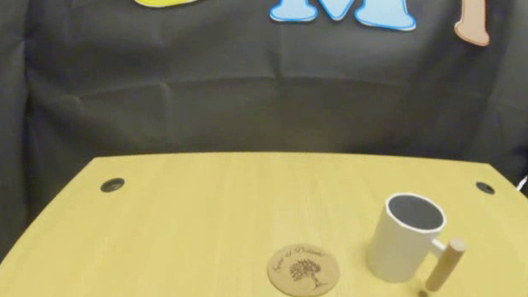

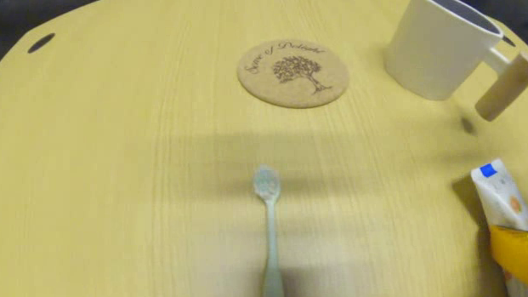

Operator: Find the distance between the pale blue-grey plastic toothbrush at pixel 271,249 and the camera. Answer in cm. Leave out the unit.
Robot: 14.5
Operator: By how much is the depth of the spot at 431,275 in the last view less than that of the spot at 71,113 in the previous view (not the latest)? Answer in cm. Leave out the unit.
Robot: 67.3
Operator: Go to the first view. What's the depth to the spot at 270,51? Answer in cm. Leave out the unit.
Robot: 74.7
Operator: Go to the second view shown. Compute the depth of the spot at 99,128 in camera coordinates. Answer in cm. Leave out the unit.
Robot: 20.2
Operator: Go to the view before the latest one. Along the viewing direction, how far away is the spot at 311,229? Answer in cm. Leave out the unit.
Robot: 41.6
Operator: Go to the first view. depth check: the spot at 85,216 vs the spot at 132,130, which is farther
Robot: spot at 132,130
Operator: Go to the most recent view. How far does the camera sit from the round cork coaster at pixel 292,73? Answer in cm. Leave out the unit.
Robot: 22.6
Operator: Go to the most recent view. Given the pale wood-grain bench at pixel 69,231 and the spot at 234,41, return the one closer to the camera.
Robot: pale wood-grain bench at pixel 69,231
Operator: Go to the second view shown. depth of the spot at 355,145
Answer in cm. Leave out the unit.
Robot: 19.0
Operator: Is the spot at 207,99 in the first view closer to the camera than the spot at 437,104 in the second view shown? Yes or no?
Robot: No.
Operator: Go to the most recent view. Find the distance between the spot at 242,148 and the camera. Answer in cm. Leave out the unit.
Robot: 18.6
